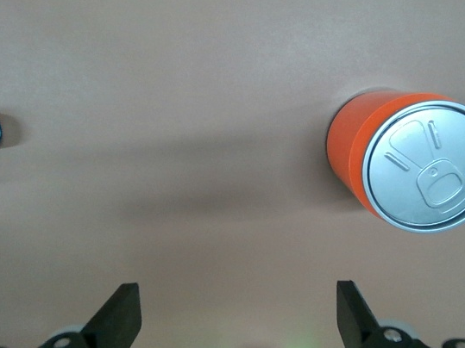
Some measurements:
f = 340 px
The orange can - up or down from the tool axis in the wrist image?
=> Up, toward the orange can.
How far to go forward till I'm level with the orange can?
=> About 9.4 inches.
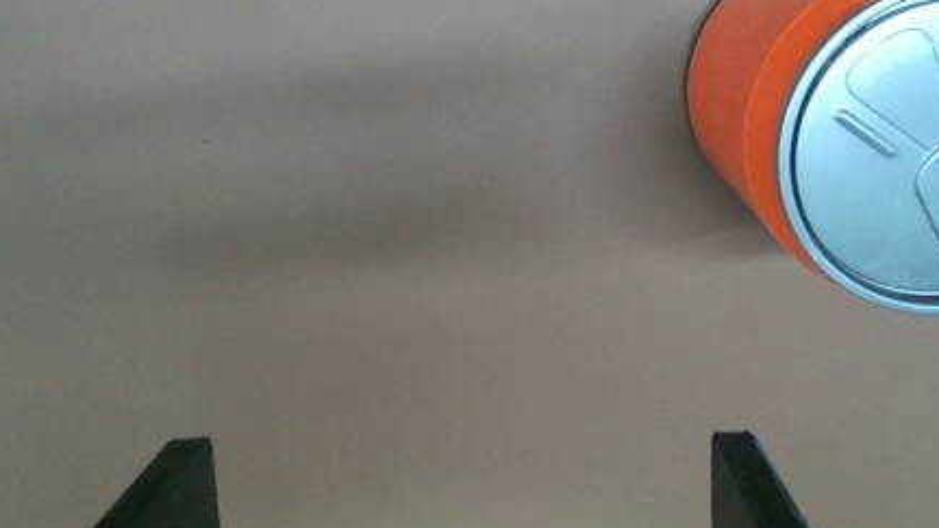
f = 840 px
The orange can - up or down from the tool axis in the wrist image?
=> Up, toward the orange can.
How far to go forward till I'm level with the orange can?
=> About 9.3 inches.
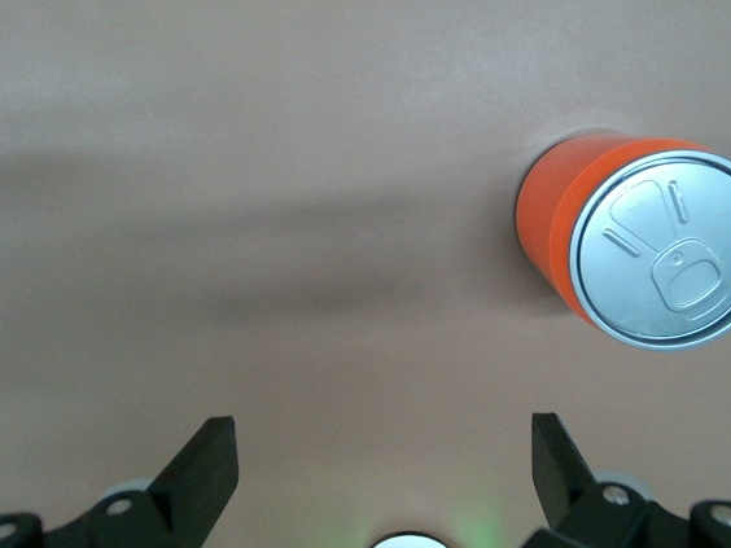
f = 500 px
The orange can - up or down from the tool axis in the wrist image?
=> Up, toward the orange can.
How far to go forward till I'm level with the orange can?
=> About 9.2 inches.
